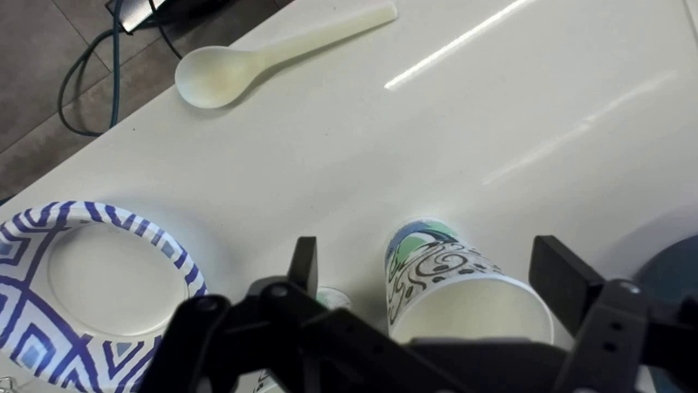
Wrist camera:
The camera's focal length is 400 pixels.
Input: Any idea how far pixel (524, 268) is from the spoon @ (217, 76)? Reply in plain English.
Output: About 10.8 inches apart.
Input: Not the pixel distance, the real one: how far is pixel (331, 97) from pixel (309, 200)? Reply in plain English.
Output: My estimate is 3.0 inches.
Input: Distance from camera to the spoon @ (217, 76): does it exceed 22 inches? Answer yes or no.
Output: no
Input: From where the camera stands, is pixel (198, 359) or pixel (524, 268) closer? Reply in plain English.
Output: Pixel (198, 359) is nearer the lens.
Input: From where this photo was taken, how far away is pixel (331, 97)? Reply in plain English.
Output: Approximately 10.7 inches.
